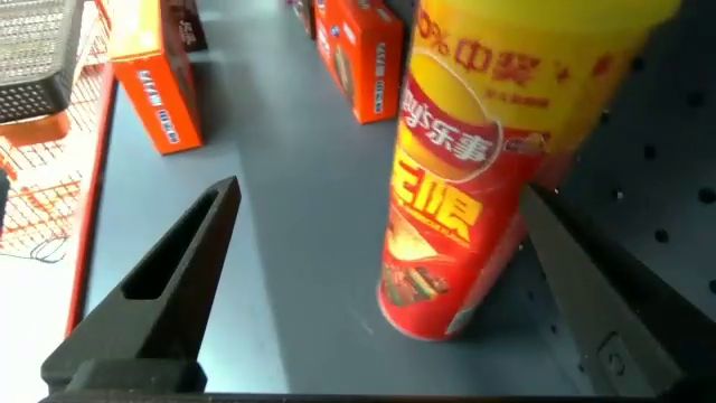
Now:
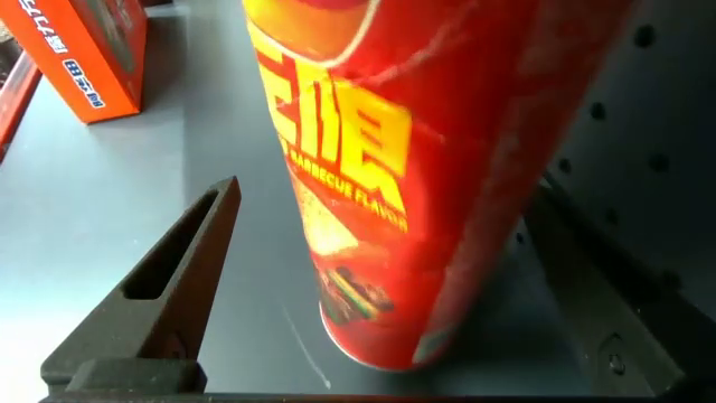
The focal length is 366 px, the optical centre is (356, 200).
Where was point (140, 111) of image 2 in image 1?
[202, 144]
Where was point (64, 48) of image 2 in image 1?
[160, 102]
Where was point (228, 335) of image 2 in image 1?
[299, 308]
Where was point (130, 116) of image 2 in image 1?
[195, 149]
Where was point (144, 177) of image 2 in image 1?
hidden
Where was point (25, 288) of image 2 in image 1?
hidden
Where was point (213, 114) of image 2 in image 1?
[260, 148]
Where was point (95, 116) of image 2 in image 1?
[170, 149]
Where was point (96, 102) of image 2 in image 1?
[173, 139]
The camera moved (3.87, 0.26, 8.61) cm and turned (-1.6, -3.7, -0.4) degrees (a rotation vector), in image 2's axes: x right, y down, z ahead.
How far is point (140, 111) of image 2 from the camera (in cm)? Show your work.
In image 1: (202, 144)
Lens distortion: small
Without the rotation = (202, 144) rotated by (1.6, 3.7, 0.4) degrees = (229, 134)
Shift in x = 229 − 140 = 89 px
Pixels from centre = 229 − 356 = -127 px
Depth = (focal length × move right − pixels from centre × move ahead) / shift = (366 × 3.87 − (-127) × 8.61) / 89 = (1416.42 − (-1093.47)) / 89 = 2509.89 / 89 = 28.2 cm
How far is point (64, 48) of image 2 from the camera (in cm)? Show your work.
In image 1: (160, 102)
Lens distortion: small
Without the rotation = (160, 102) rotated by (1.6, 3.7, 0.4) degrees = (189, 93)
Shift in x = 189 − 64 = 125 px
Pixels from centre = 189 − 356 = -167 px
Depth = (focal length × move right − pixels from centre × move ahead) / shift = (366 × 3.87 − (-167) × 8.61) / 125 = (1416.42 − (-1437.87)) / 125 = 2854.29 / 125 = 22.8 cm
